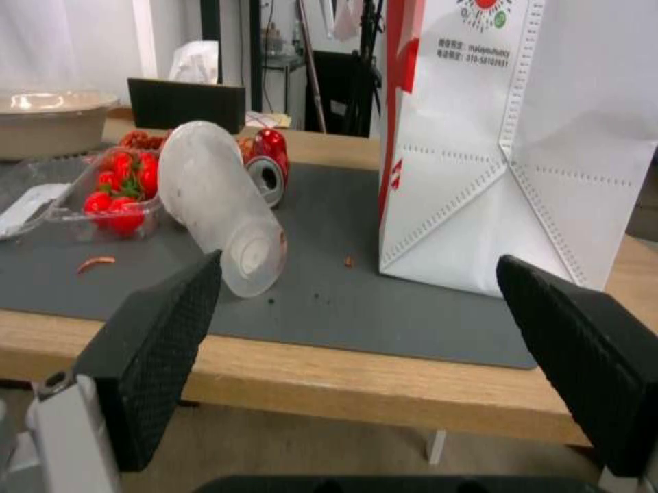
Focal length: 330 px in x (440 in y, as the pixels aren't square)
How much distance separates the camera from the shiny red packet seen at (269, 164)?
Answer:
About 420 millimeters.
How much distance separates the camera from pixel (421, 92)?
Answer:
About 271 millimeters.
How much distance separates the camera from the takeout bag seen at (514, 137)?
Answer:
About 274 millimeters.
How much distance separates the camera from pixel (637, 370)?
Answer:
About 67 millimeters.
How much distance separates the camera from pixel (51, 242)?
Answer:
About 332 millimeters.
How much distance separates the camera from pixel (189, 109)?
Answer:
About 730 millimeters.
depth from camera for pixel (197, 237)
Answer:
About 297 millimeters.
